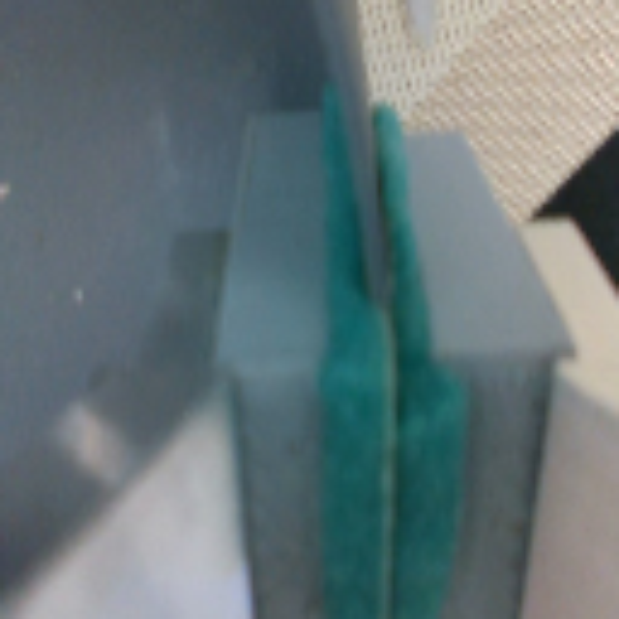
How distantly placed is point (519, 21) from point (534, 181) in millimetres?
33

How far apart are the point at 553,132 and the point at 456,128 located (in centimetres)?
2.7

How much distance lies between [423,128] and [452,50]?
0.054 ft

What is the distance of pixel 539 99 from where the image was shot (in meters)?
0.161

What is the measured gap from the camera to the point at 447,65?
159 millimetres

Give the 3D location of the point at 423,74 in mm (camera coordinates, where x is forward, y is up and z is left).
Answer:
(160, 49, -31)

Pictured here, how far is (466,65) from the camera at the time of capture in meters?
0.159

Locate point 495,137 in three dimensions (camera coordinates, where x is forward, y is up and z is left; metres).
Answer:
(0.165, 0.037, -0.052)

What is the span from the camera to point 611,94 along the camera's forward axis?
0.525 ft

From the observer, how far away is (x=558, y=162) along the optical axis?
0.548ft

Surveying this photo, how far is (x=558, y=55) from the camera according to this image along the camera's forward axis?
0.157 meters

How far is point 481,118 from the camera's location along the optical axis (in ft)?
0.536

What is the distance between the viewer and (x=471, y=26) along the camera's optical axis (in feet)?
0.511

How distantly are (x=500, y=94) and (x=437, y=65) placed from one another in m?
0.018

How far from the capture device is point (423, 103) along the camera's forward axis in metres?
0.162

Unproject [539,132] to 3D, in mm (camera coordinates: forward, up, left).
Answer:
(164, 38, -64)
